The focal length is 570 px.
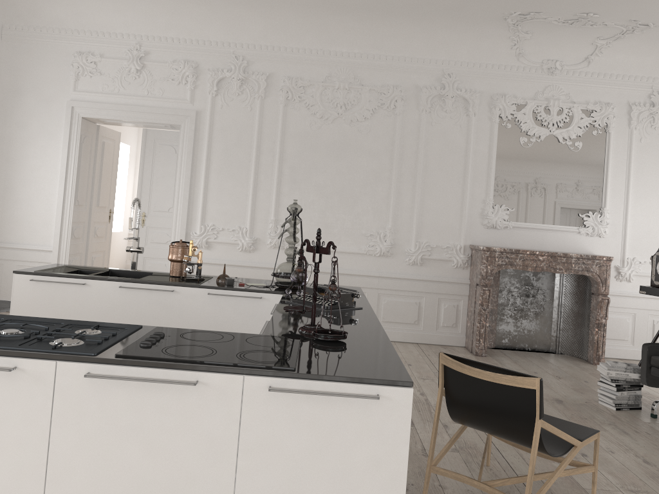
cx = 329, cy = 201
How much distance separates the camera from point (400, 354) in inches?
246

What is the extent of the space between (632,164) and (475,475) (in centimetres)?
508

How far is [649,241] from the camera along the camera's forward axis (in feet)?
22.8

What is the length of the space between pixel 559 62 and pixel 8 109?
22.1 feet

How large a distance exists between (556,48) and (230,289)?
5130 millimetres

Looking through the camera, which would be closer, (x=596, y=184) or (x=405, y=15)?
(x=405, y=15)

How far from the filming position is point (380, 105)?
6.93 m

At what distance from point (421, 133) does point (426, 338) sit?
2.49m

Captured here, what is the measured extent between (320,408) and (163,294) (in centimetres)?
232

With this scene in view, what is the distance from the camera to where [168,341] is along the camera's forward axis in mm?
2204

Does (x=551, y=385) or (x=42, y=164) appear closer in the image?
(x=551, y=385)

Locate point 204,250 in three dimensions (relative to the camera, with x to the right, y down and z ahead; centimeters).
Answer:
(-151, 59, 688)

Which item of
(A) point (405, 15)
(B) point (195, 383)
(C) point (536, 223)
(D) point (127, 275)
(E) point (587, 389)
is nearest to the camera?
(B) point (195, 383)

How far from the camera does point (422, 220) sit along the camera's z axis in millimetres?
6927

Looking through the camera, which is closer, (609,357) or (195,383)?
(195,383)

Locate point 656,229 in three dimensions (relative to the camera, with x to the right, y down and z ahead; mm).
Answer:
(3995, 348, 6958)

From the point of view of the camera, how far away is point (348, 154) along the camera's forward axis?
6.94m

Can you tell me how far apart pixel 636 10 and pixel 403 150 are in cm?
285

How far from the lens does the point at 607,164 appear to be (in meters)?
6.96

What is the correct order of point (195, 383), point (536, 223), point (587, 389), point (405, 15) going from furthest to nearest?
point (536, 223) > point (405, 15) > point (587, 389) > point (195, 383)

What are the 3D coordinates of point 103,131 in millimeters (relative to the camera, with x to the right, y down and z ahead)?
(-3021, -938, 7619)

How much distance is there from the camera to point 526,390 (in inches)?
104

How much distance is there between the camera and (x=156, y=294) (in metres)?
3.95
